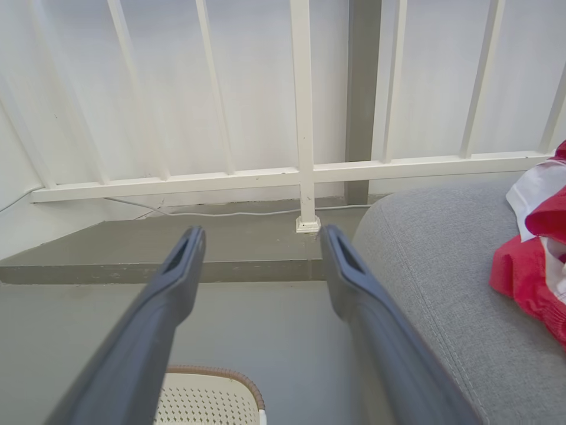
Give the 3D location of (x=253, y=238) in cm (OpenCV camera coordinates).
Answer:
(-8.7, 7.6, 83.2)

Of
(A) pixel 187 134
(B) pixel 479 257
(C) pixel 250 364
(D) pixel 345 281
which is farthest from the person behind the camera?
(A) pixel 187 134

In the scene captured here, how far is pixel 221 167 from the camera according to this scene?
1.017 metres

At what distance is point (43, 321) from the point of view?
69.7cm

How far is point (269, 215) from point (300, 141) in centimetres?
29.2

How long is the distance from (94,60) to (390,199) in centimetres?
92.1

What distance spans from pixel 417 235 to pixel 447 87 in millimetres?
682

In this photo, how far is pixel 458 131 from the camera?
91.5cm

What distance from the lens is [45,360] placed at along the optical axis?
0.601 meters

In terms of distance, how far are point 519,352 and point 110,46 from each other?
1088 millimetres

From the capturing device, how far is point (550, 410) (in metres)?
0.196

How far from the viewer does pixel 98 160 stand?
0.763m

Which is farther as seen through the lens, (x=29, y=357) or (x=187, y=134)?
(x=187, y=134)

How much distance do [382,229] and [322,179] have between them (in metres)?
0.361

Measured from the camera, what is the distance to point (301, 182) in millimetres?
773

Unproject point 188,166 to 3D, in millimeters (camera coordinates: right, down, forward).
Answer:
(-340, -167, 1017)

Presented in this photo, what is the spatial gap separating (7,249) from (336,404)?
40.74 inches

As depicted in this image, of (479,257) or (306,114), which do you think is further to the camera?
(306,114)

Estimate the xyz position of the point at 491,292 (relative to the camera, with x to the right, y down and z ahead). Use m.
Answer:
(0.190, 0.073, 0.279)

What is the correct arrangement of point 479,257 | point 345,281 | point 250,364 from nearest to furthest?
point 345,281 < point 479,257 < point 250,364

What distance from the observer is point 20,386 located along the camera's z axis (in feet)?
1.805

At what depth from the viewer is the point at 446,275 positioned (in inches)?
12.33
